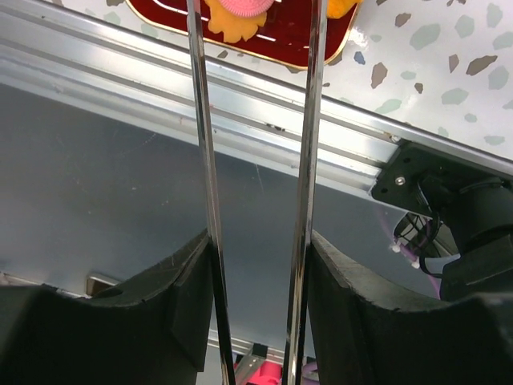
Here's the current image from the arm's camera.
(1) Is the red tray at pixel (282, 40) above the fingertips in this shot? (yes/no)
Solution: Yes
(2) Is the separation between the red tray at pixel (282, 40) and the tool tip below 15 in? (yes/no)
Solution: Yes
